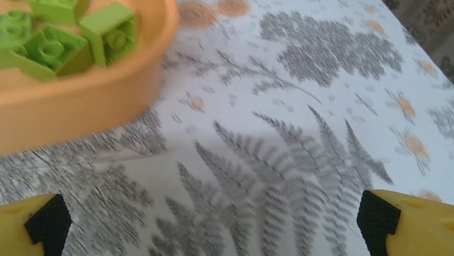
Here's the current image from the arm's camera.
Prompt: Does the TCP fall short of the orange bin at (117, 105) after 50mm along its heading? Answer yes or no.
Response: Yes

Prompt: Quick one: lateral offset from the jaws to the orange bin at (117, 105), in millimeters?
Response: Approximately 49mm left.

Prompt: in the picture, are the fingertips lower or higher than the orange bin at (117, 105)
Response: The fingertips are lower in the picture.

